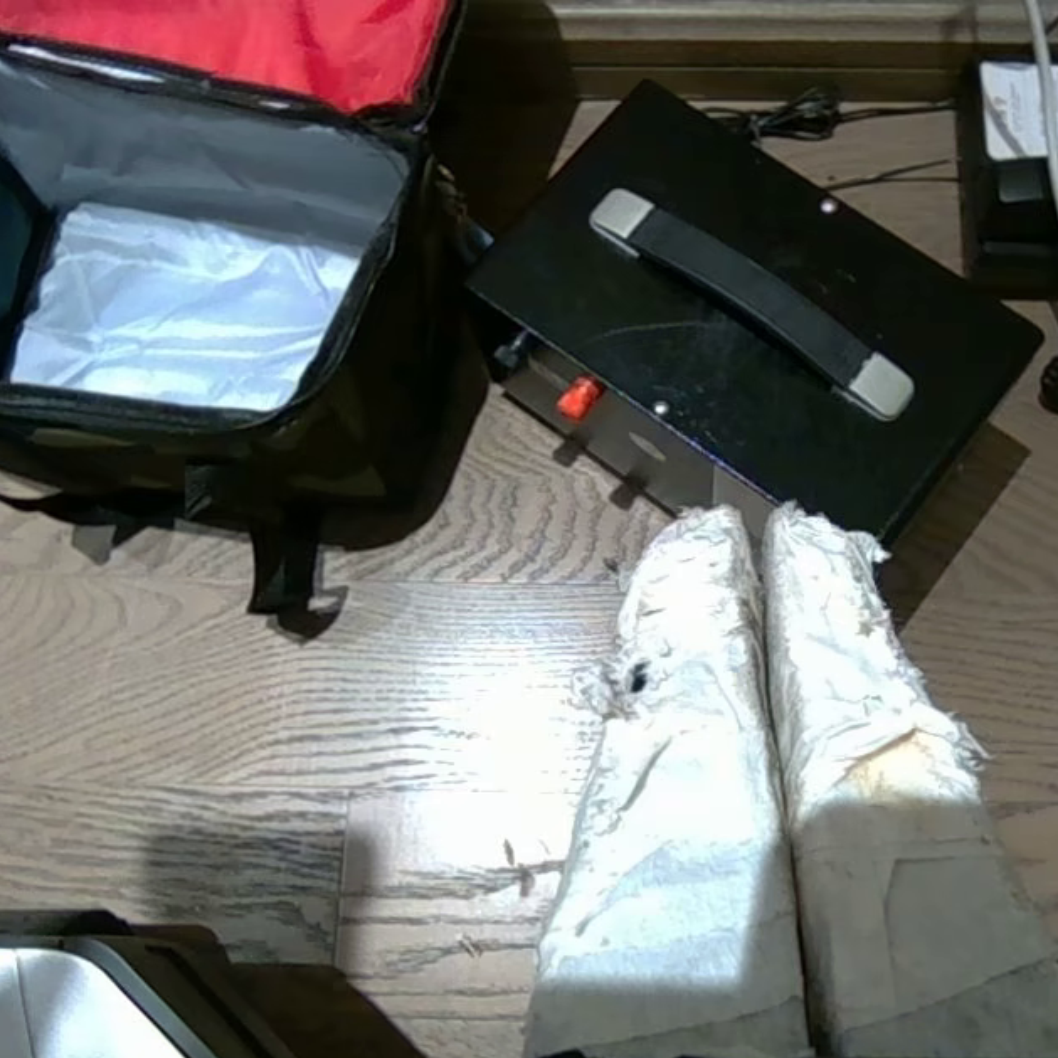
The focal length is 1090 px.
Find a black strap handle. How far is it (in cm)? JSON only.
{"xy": [629, 221], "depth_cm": 59.2}
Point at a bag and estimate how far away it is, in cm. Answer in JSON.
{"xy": [128, 280], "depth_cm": 75.0}
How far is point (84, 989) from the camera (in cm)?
45.0
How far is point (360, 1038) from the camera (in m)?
0.632
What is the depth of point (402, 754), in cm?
67.2
